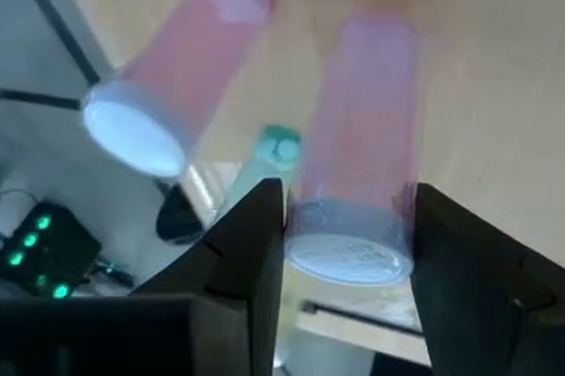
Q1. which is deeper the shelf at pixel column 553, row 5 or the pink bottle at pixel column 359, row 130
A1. shelf

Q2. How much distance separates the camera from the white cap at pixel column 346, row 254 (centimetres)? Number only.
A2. 9.1

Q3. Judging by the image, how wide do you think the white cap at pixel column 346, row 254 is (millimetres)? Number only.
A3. 22

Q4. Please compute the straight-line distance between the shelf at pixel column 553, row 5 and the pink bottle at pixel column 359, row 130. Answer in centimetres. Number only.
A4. 6.4

